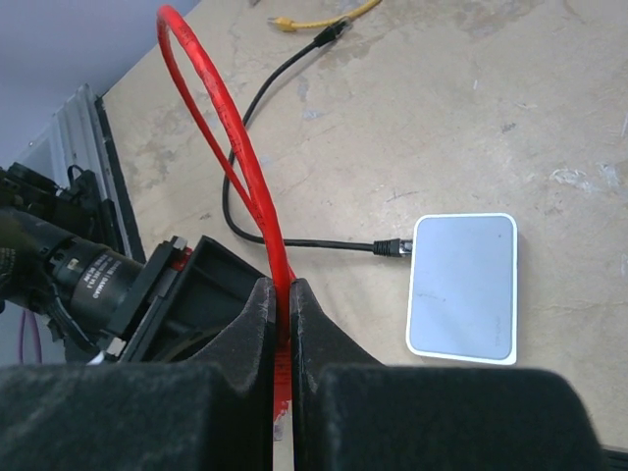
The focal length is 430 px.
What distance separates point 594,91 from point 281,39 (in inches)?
13.10

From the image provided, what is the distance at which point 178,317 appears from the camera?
25.1 cm

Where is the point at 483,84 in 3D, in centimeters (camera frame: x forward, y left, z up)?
(37.1, -14.3, 12.8)

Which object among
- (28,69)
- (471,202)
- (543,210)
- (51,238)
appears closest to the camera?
(51,238)

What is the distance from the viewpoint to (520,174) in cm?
33.2

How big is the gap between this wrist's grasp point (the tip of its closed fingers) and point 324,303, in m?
0.221

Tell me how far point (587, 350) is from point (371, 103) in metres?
0.272

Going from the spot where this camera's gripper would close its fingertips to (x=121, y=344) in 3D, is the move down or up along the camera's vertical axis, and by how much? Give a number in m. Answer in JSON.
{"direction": "down", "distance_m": 0.032}

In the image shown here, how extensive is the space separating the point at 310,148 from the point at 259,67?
15.4 centimetres

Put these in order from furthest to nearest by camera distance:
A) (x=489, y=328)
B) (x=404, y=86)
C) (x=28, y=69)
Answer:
(x=28, y=69) > (x=404, y=86) > (x=489, y=328)

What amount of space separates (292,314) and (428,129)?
305mm

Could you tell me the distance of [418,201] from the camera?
14.22 inches

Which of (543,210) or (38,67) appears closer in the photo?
(543,210)

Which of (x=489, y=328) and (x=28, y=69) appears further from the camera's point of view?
(x=28, y=69)

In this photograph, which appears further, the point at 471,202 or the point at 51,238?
the point at 471,202

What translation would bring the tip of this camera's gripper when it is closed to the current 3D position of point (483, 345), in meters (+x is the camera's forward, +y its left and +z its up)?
(0.133, -0.120, -0.043)

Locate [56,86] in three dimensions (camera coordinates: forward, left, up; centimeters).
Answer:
(66.9, 42.1, 24.3)

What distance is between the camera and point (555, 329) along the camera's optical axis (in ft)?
0.940

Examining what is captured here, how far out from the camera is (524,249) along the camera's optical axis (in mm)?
312

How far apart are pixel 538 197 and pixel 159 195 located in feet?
1.329

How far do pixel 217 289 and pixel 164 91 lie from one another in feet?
1.380

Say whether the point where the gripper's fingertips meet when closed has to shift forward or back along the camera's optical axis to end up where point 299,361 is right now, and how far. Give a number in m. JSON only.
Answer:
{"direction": "back", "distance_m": 0.060}

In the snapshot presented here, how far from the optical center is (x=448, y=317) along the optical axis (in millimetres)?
295

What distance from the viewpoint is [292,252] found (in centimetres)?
39.9

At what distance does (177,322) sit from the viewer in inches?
9.83

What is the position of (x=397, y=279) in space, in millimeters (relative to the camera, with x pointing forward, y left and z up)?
(345, -66, -35)

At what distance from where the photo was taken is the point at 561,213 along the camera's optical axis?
30.9 cm
